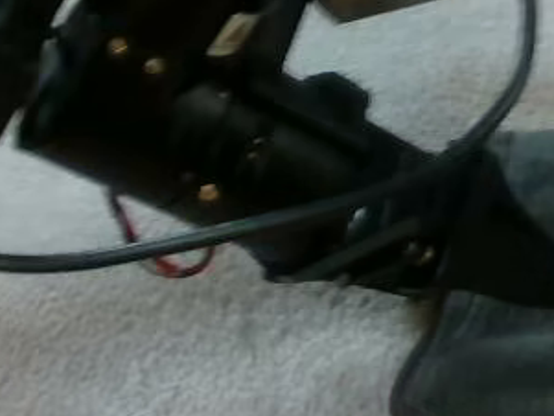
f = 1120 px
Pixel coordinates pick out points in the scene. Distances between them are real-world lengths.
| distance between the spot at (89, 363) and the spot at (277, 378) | 3.8 in |
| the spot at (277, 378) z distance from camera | 18.7 in |
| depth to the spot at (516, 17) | 20.8 in |
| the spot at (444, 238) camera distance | 14.6 in |
